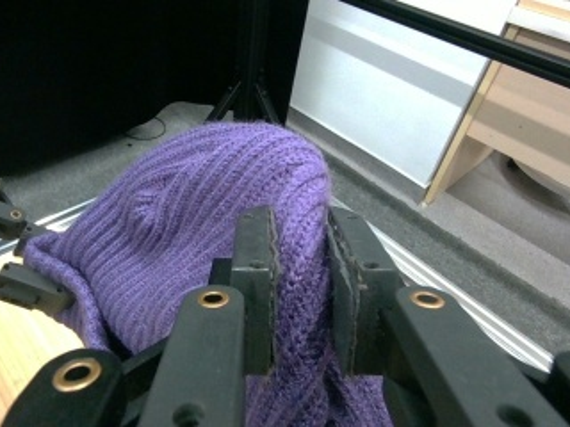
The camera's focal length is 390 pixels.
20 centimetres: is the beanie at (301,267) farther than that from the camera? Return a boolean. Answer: false
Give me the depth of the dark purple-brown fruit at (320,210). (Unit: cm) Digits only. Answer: not in the image
